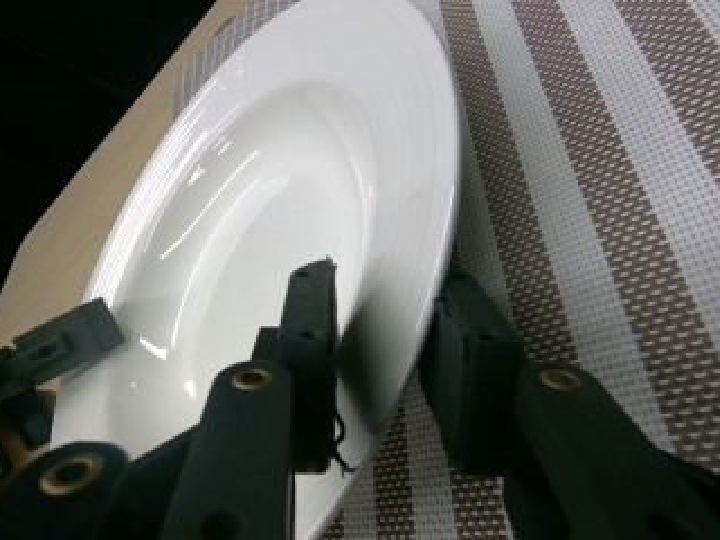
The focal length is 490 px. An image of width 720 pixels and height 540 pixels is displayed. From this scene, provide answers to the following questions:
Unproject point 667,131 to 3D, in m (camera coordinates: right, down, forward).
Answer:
(0.066, -0.030, 0.108)

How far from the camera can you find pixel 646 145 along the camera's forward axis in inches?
4.33

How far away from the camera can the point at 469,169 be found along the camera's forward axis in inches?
5.69

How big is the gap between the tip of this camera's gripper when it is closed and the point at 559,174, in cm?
5.6

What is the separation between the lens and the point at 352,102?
15.5 cm

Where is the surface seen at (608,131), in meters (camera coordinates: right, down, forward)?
(0.058, -0.033, 0.117)

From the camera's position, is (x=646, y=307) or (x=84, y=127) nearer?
(x=646, y=307)

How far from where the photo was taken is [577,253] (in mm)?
113

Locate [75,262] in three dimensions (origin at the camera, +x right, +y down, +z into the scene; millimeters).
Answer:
(-270, -8, 448)

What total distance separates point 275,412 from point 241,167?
0.573ft

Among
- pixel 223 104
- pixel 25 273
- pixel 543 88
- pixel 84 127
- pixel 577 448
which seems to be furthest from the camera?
pixel 84 127

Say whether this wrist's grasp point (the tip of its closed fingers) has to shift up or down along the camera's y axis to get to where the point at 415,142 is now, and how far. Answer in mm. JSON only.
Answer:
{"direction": "up", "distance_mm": 32}

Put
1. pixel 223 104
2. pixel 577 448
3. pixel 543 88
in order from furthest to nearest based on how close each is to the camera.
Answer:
pixel 223 104
pixel 543 88
pixel 577 448

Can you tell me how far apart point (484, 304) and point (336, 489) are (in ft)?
0.137

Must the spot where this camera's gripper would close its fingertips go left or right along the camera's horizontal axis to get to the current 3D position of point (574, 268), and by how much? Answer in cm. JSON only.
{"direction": "right", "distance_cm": 4.5}

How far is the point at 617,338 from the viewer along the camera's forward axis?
0.332 feet

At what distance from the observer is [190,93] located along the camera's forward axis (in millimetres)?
368

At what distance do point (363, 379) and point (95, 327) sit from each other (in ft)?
0.594

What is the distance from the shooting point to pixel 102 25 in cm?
145.4

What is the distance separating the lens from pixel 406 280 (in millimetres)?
91

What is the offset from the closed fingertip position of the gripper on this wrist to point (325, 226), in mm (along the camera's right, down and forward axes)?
(-15, -22, 60)

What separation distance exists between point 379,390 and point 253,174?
15.4cm

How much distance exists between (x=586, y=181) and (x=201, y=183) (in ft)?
0.552

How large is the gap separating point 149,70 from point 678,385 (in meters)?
1.772

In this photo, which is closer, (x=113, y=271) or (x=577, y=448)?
(x=577, y=448)

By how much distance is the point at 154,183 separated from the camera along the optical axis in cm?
23.4

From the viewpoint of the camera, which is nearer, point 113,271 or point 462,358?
point 462,358
